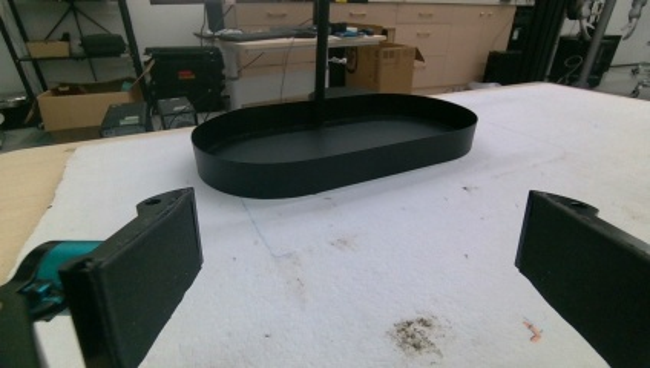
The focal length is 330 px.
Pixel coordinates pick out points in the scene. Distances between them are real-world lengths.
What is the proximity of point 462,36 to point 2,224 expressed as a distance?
3.386m

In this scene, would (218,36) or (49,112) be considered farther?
(49,112)

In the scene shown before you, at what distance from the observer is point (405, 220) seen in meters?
0.237

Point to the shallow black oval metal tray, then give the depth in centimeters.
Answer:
(333,146), 35.5 centimeters

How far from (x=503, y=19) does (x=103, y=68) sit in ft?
11.338

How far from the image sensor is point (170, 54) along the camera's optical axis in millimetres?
2442

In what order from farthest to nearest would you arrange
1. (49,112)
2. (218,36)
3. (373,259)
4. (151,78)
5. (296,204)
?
1. (151,78)
2. (49,112)
3. (218,36)
4. (296,204)
5. (373,259)

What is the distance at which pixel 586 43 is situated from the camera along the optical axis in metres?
3.168

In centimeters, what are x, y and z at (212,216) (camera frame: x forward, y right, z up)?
(23.9, -8.1, -2.4)

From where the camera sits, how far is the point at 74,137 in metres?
2.068

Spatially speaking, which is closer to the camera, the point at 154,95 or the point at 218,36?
the point at 218,36

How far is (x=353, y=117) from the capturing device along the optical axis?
0.426 m

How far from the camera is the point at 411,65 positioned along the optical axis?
7.903 ft

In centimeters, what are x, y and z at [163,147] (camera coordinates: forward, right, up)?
(35.5, -17.3, 3.9)

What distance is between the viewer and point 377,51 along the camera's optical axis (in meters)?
2.268

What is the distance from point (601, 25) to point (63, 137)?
167.41 inches

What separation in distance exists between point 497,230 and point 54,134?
256.5 centimetres

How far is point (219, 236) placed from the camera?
0.219 m
